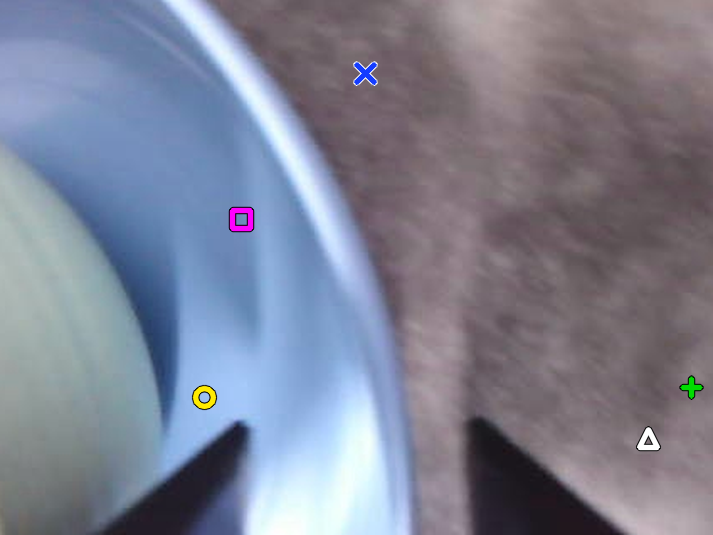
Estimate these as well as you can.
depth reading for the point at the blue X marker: 0.122m.
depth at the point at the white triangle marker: 0.114m.
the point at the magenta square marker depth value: 0.124m.
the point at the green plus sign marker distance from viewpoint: 0.109m.
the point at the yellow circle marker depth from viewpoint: 0.139m.
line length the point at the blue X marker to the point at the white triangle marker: 0.071m.
